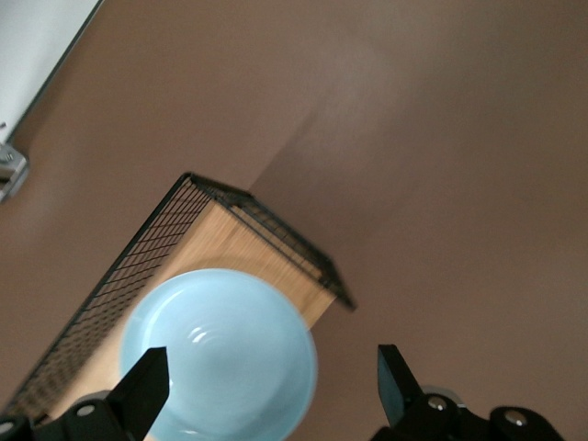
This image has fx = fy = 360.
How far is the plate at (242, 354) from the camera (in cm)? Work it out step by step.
True size ≈ 18.1 cm
Edge pixels: (120, 355), (315, 355)
Size in pixels = 315 - 120 = 195 px
Depth = focal length * true size / size in pixels = 360 * 18.1 / 195 = 33.4 cm
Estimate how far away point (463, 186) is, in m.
0.488
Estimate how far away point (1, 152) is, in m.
0.491
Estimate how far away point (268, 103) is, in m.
0.493
